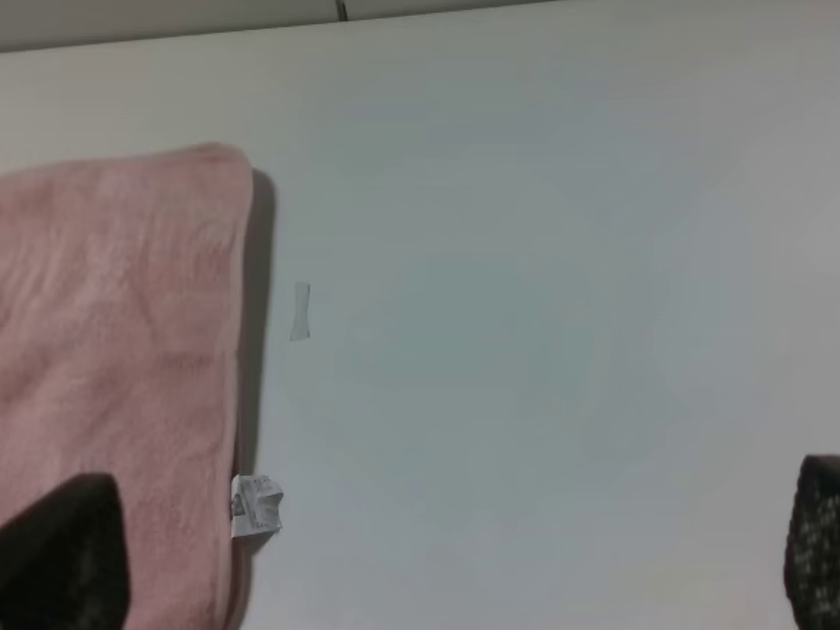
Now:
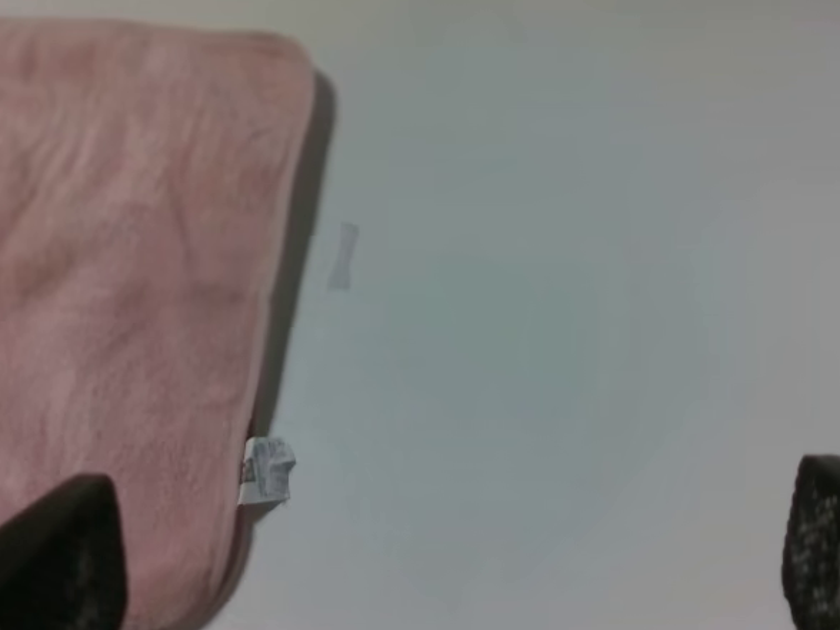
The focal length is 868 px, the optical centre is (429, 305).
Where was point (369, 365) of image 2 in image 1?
[340, 398]
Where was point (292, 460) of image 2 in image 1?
[279, 493]
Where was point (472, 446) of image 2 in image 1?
[449, 447]
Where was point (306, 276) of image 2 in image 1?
[269, 336]
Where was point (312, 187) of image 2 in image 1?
[263, 263]
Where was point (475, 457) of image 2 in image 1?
[453, 456]
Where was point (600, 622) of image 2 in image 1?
[603, 577]
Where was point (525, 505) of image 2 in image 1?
[509, 488]
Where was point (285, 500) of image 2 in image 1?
[277, 530]
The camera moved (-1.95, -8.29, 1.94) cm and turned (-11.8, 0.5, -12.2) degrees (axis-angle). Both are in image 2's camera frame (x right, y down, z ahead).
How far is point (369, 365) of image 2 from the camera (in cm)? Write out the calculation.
In image 1: (340, 398)
Lens distortion: small
Corrected for the turn = (340, 398) rotated by (11.8, -0.5, 12.2) degrees = (334, 198)
Disparity in y = 198 − 365 = -167 px
Pixels from centre = 198 − 305 = -107 px
Depth = (focal length × move down − pixels from centre × move ahead) / disparity = (868 × (-8.29) − (-107) × 1.94) / (-167) = (-7195.72 − (-207.58)) / (-167) = -6988.14 / (-167) = 41.8 cm
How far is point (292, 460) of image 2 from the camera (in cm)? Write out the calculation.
In image 1: (279, 493)
Lens distortion: small
Corrected for the turn = (279, 493) rotated by (11.8, -0.5, 12.2) degrees = (257, 277)
Disparity in y = 277 − 460 = -183 px
Pixels from centre = 277 − 305 = -28 px
Depth = (focal length × move down − pixels from centre × move ahead) / disparity = (868 × (-8.29) − (-28) × 1.94) / (-183) = (-7195.72 − (-54.32)) / (-183) = -7141.4 / (-183) = 39.0 cm
